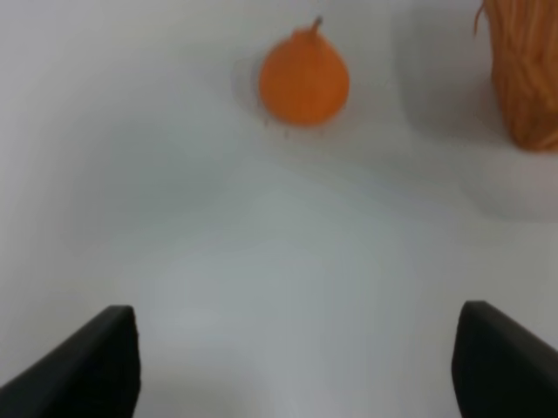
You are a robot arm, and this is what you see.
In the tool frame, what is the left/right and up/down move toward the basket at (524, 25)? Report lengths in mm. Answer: 190 right, then 46 up
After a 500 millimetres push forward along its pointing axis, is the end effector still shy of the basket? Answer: no
